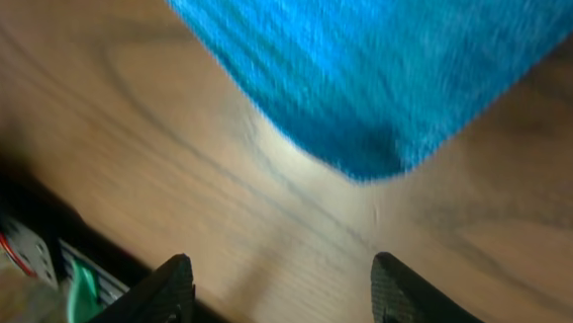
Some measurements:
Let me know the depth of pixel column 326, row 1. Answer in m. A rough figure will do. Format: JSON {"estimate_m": 0.11}
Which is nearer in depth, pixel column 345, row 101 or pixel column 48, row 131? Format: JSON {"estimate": "pixel column 345, row 101"}
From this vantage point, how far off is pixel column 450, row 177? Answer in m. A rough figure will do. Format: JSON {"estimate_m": 0.12}
